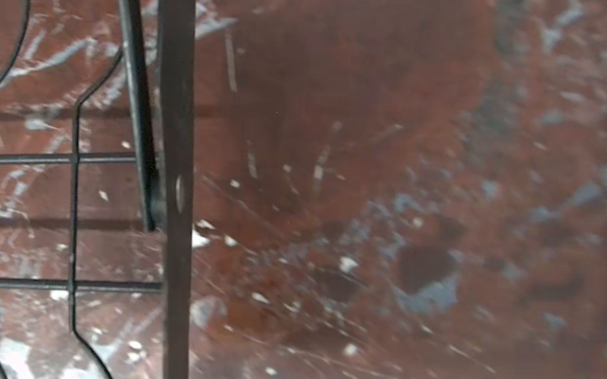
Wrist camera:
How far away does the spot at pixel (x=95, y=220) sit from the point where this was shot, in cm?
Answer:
About 14.8 centimetres
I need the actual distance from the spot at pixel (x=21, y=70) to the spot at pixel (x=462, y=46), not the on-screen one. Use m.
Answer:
About 0.152 metres
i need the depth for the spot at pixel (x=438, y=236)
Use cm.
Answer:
About 16.1 centimetres
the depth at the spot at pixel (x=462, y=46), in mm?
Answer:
About 162 millimetres
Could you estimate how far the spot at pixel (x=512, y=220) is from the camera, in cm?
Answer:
About 16.3 centimetres
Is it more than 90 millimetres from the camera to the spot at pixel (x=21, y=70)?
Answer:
Yes
